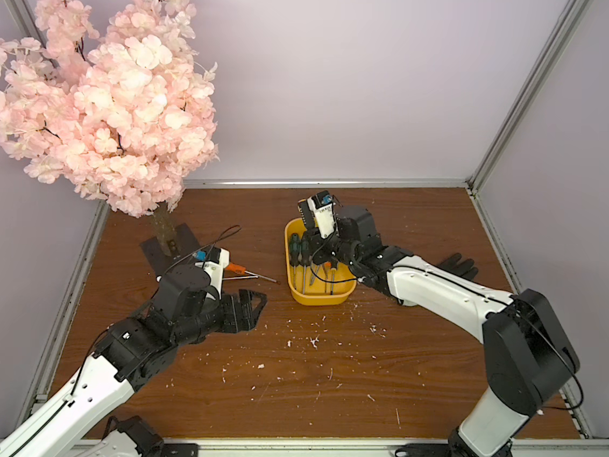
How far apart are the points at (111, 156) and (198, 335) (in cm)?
30.7
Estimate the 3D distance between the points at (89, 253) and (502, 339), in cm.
102.7
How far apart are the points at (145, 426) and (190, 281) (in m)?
0.33
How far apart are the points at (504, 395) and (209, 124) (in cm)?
61.0
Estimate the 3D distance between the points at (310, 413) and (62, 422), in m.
0.52
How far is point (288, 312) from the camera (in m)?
0.96
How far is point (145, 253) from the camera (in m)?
1.07
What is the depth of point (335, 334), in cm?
91.8
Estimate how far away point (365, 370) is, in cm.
86.7
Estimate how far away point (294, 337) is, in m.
0.92
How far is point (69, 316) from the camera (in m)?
0.98
